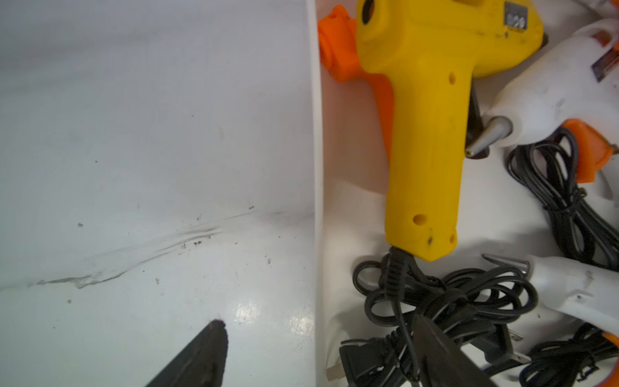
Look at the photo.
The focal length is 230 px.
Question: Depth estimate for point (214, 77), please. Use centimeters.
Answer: 13.9 centimeters

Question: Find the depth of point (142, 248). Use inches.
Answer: 5.7 inches

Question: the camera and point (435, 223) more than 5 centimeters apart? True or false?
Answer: true

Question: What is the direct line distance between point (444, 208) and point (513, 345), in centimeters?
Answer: 13.8 centimeters

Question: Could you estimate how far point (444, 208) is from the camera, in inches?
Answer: 4.0 inches

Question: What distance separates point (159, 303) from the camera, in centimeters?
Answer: 14.8 centimeters

